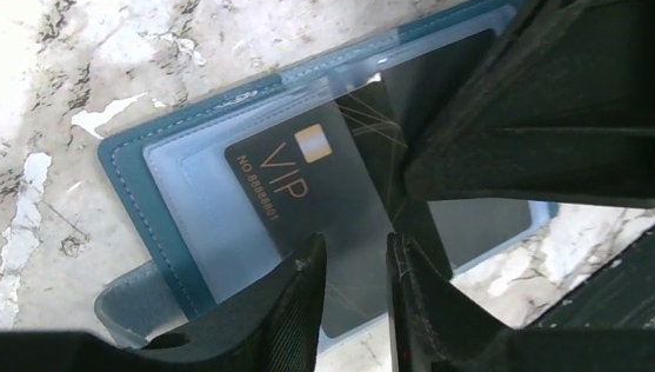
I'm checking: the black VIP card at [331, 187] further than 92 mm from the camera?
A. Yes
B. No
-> A. Yes
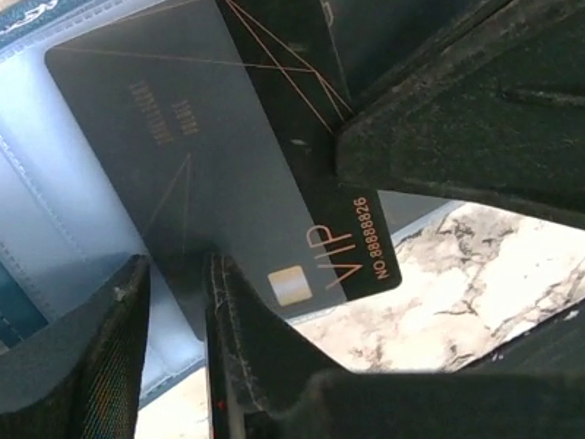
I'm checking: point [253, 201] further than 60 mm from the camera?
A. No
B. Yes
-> B. Yes
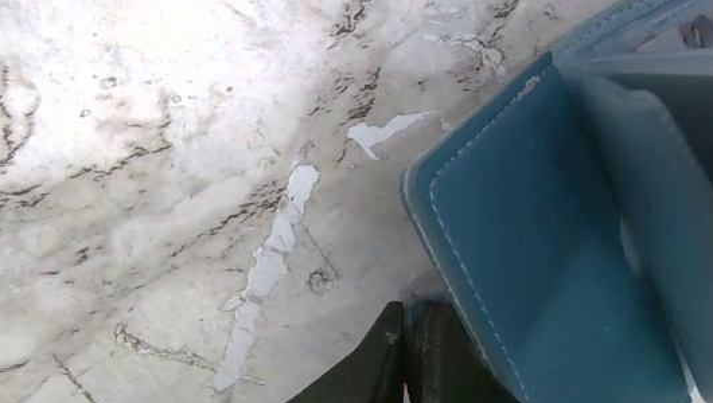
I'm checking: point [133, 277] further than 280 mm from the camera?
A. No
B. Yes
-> A. No
